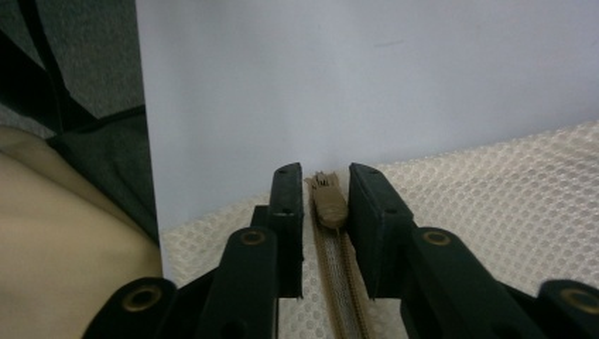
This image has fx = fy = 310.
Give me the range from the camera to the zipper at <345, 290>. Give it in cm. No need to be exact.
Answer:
9 centimeters.
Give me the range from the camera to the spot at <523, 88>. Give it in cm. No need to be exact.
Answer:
13 centimeters.
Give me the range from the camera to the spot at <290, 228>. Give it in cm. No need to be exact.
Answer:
7 centimeters.
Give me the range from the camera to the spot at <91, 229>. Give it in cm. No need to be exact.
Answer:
18 centimeters.
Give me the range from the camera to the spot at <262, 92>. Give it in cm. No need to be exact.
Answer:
14 centimeters.
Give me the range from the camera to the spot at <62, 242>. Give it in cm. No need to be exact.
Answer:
17 centimeters.
